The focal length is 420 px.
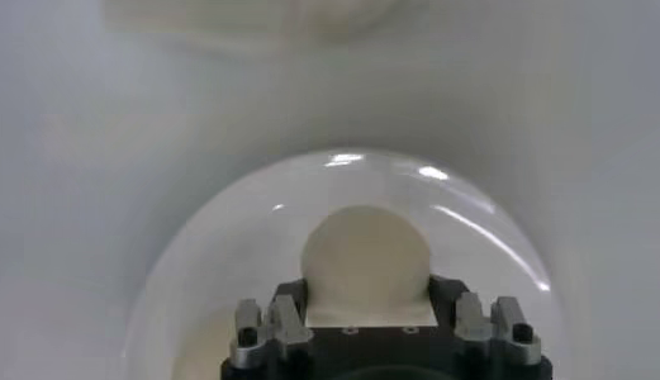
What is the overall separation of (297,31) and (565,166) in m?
0.235

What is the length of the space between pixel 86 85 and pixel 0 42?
66mm

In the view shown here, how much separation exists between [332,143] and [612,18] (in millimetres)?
251

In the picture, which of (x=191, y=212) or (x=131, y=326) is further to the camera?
(x=191, y=212)

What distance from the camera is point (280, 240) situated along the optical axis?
0.978 feet

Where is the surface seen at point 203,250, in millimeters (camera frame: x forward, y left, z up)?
(288, 86, -41)

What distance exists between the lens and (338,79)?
317 mm

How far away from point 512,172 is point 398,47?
132mm

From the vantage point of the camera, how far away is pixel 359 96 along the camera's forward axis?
0.317 metres

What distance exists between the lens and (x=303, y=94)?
1.032ft

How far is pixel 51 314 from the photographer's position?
11.84 inches

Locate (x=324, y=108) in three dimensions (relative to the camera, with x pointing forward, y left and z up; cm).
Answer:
(31.5, 0.3, 6.1)

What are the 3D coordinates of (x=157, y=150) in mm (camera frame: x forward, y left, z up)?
(307, 124, 29)

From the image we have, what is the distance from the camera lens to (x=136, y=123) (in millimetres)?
308

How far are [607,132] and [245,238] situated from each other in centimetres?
29.5

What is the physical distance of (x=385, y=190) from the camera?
0.974 ft

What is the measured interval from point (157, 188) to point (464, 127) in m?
0.233

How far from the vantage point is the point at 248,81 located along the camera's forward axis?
12.30 inches

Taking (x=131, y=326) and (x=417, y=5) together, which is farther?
(x=417, y=5)

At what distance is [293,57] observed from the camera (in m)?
0.315

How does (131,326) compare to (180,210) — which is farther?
(180,210)
